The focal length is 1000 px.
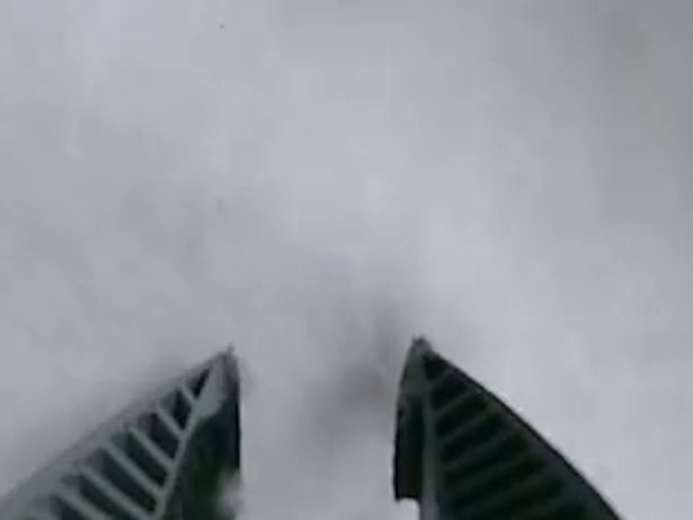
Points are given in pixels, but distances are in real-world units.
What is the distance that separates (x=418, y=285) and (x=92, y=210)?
0.155 ft

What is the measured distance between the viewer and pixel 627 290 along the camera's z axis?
0.439 ft

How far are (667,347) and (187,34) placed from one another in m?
0.08

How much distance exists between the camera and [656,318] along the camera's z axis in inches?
5.28

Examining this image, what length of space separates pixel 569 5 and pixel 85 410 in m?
0.09

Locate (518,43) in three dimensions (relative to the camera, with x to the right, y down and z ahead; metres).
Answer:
(0.022, -0.028, 0.130)

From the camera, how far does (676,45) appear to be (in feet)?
0.42

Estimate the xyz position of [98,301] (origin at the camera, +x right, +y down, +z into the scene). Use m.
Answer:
(-0.035, 0.006, 0.142)

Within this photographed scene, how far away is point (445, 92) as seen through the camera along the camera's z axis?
132mm

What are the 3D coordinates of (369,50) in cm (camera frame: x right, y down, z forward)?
(0.3, -2.8, 13.3)

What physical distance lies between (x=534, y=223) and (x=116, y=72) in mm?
61

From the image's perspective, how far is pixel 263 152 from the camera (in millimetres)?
136

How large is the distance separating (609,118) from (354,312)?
0.04 metres

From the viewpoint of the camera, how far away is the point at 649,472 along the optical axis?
0.14 metres

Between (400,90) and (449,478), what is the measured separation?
53 mm

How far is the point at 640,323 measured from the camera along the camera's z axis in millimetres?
134

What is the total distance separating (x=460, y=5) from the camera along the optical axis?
130 millimetres

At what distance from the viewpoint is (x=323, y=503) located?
14.0 centimetres
